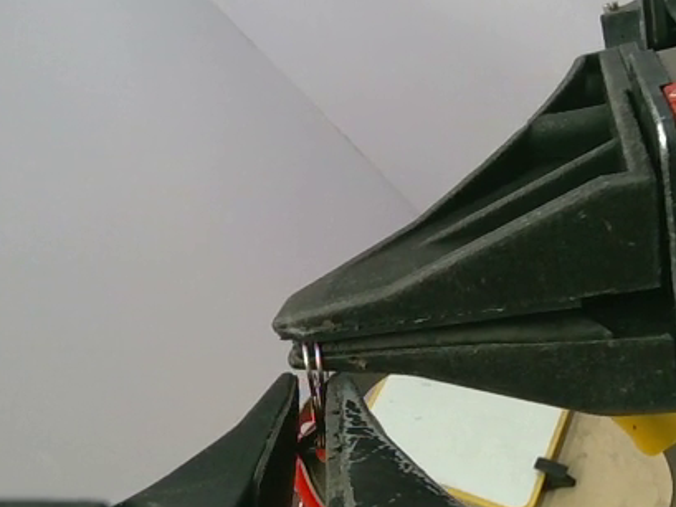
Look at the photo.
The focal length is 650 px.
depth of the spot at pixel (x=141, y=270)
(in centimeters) 66.6 cm
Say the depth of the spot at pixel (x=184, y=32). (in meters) 0.782 m
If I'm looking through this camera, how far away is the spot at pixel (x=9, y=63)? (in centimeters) 65.4 cm
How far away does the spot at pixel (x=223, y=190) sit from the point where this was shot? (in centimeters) 74.6 cm
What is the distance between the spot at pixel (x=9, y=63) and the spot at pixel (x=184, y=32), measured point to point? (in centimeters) 20.8 cm
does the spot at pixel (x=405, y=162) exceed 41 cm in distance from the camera Yes
